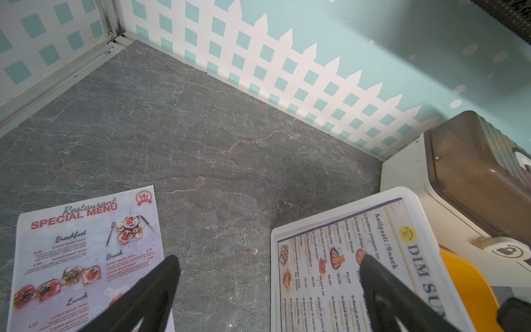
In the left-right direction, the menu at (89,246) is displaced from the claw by 22.4 cm to the left.
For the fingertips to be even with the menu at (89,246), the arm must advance 10.1 cm.
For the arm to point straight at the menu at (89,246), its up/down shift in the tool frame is 10.7 cm down.
